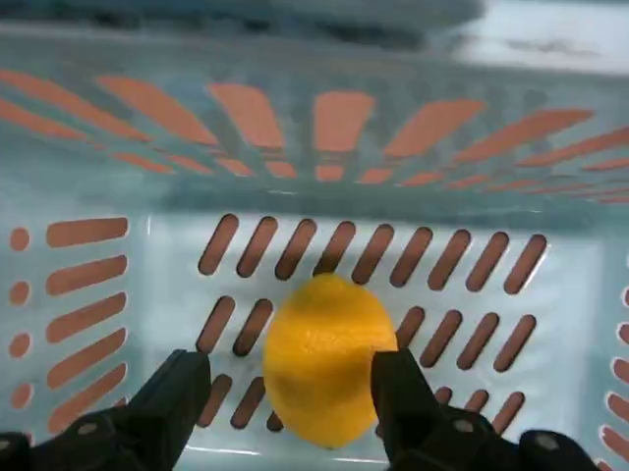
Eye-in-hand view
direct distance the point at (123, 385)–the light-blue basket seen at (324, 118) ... 19.0 centimetres
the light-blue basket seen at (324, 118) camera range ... 7.9 centimetres
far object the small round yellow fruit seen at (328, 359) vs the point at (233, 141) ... The small round yellow fruit seen at (328, 359)
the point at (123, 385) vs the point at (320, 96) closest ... The point at (320, 96)
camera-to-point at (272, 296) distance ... 21.7 centimetres
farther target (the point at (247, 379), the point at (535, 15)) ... The point at (247, 379)
